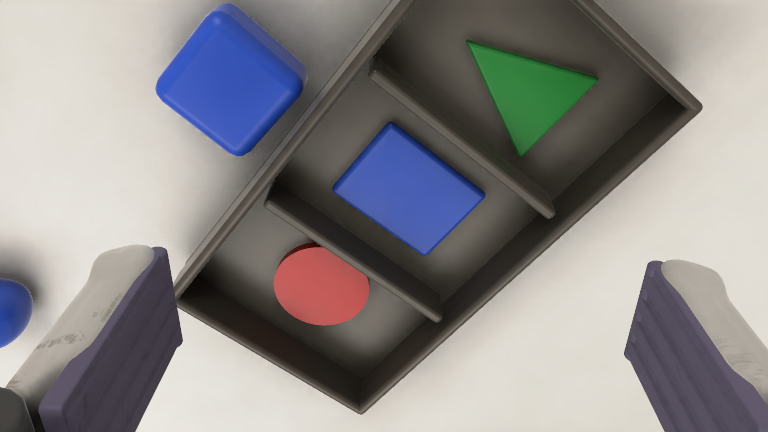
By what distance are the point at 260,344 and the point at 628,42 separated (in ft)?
0.41

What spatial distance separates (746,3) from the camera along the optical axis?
6.08 inches

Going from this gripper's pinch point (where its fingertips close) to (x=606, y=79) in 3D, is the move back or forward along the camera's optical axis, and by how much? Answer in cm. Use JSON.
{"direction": "forward", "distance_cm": 2.3}

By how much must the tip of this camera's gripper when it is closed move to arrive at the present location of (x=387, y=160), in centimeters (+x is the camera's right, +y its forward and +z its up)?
(-0.3, 3.2, 3.2)

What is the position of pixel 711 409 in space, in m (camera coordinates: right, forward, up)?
(0.053, 0.103, -0.031)

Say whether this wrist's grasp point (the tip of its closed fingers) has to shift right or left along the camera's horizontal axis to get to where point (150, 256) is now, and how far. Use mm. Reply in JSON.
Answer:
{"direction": "left", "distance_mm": 50}

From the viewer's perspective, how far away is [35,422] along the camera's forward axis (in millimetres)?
98

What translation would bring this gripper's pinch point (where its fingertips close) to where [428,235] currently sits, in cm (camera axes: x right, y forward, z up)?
(0.8, 4.3, 1.2)

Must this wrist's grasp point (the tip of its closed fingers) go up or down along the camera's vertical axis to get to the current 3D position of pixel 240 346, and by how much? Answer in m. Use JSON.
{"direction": "down", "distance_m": 0.026}

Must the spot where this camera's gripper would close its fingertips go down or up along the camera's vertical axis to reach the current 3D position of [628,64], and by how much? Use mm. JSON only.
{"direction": "up", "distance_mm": 55}

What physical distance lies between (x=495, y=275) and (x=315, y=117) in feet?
0.22

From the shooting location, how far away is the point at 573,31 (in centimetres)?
15.3

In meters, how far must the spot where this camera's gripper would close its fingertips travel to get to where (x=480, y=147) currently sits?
0.05

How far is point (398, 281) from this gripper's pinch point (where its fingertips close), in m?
0.04

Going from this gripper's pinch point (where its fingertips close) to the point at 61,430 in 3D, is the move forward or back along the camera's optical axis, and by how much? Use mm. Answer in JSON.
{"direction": "back", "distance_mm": 42}

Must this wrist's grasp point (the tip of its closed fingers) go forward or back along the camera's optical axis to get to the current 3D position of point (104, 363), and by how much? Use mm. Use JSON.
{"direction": "back", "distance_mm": 33}

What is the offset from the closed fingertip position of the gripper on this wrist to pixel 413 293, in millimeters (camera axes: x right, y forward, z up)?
(4, 44, -4)

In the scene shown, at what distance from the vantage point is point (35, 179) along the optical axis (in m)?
0.18

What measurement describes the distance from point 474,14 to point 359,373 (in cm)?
11.8

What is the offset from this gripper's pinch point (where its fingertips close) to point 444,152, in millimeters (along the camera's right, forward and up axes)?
(12, 34, 34)
